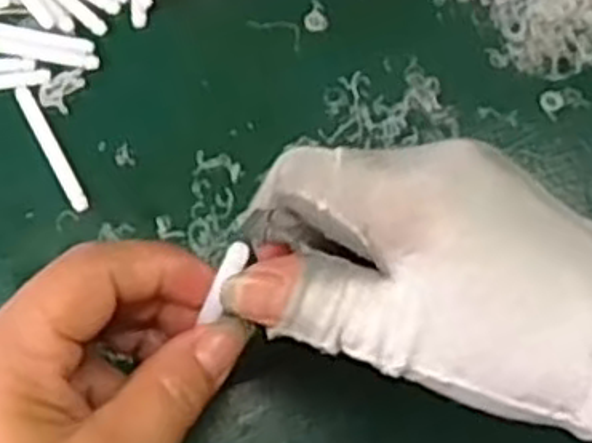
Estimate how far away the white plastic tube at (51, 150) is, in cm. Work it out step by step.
Edge pixels: (19, 86), (84, 213)
True size ≈ 5.9 cm
Size in pixels = sqrt((84 - 19)^2 + (213 - 86)^2) = 143 px
Focal length ≈ 980 px
Depth = focal length * true size / size in pixels = 980 * 5.9 / 143 = 40.4 cm
